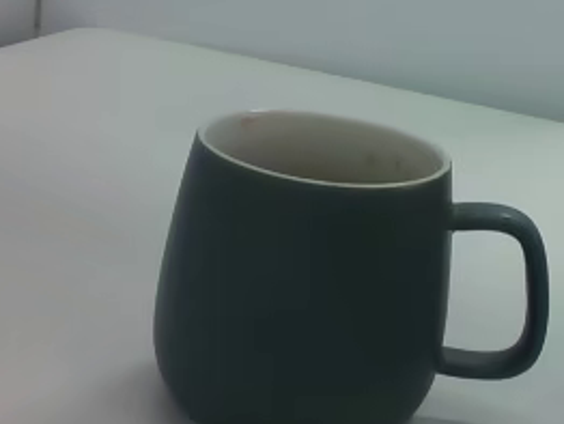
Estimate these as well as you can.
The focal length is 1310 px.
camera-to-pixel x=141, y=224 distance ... 580 mm
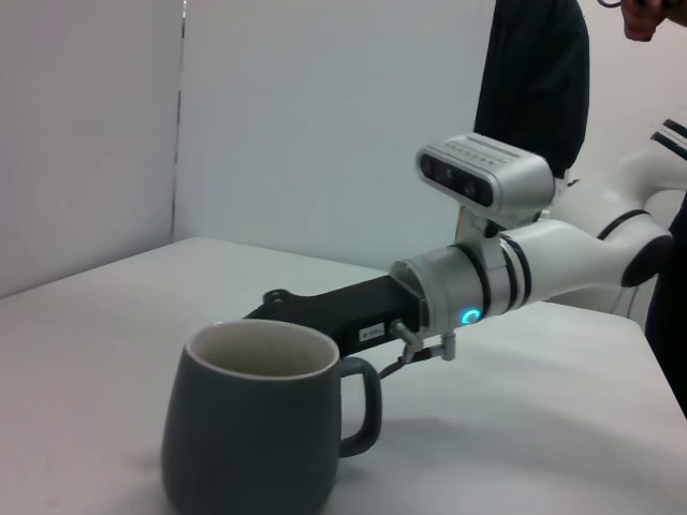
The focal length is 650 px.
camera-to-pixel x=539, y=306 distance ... 791 mm
